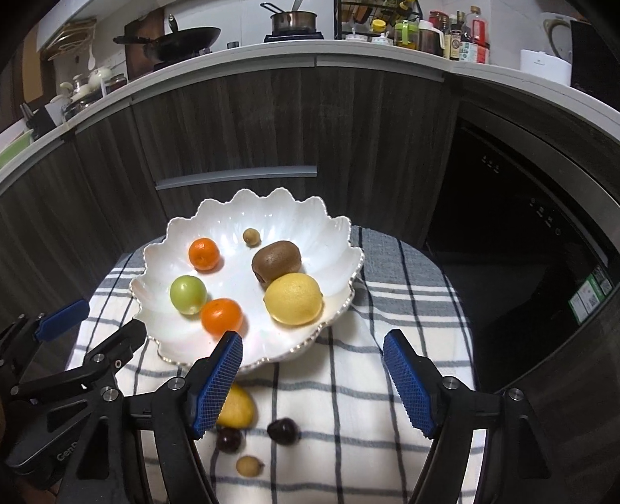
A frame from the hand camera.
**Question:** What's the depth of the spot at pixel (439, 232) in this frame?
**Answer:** Maybe 73.4 cm.

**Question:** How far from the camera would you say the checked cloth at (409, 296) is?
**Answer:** Approximately 30.2 cm.

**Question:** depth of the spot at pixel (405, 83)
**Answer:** That's 51.8 cm.

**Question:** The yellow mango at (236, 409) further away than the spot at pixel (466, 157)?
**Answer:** no

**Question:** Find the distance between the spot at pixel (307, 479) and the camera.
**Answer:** The camera is 15.1 cm from the spot at pixel (307, 479).

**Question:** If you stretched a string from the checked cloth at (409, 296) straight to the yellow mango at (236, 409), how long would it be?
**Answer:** Best guess: 24.5 cm.

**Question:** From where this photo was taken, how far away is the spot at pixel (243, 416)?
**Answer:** Close to 17.9 cm.

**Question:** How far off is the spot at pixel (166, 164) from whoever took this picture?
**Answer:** Approximately 69.7 cm.

